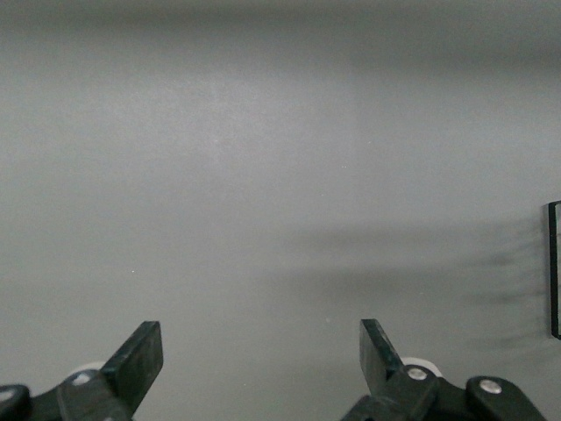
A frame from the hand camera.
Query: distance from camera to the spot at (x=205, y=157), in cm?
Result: 52.0 cm.
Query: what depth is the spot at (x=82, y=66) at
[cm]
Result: 50.3 cm.
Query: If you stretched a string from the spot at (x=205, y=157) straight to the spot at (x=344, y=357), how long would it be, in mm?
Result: 396 mm.
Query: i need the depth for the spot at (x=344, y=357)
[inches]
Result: 22.2 in.
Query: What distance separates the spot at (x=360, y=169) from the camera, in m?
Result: 0.518 m.
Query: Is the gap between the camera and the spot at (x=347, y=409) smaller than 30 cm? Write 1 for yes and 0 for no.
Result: 0
